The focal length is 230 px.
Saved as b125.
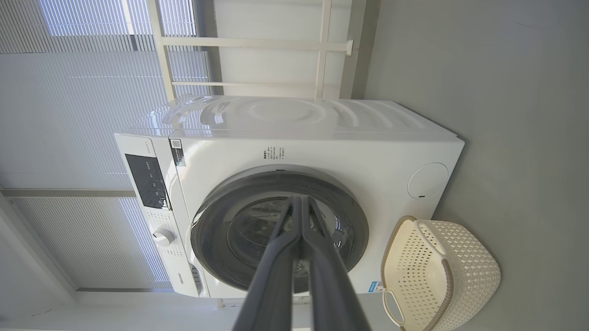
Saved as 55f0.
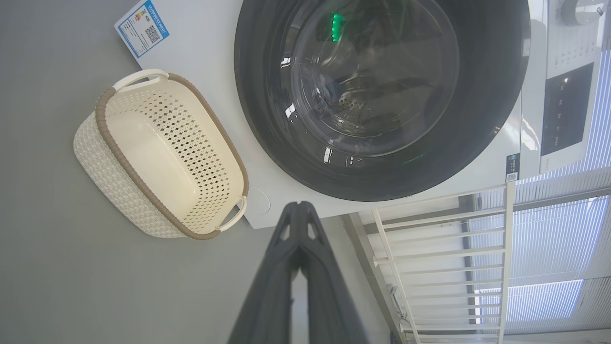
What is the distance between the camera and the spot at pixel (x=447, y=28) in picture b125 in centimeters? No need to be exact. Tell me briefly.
Close to 56 centimeters.

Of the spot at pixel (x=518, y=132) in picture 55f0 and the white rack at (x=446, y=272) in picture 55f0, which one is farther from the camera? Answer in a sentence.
My answer is the white rack at (x=446, y=272) in picture 55f0.

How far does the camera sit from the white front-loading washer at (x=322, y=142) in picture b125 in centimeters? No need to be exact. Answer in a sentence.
The depth is 46 centimeters.

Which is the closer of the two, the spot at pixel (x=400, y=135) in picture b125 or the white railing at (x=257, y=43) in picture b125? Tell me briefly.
the spot at pixel (x=400, y=135) in picture b125

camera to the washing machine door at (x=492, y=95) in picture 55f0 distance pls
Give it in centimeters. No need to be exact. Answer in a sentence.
The depth is 35 centimeters.

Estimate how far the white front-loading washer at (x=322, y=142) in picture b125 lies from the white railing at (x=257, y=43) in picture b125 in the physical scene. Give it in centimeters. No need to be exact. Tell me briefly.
Around 74 centimeters.

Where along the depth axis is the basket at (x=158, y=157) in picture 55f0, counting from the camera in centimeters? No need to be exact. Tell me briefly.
Close to 48 centimeters.

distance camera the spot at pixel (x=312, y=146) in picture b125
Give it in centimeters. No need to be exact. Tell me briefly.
Around 47 centimeters.

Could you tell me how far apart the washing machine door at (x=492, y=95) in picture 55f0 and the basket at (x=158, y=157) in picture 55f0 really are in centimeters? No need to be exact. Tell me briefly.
Around 61 centimeters.

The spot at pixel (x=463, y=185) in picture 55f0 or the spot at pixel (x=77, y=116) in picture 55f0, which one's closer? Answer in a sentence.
The spot at pixel (x=77, y=116) in picture 55f0 is closest.

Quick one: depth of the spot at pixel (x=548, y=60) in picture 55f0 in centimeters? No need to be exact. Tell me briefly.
34 centimeters or so.

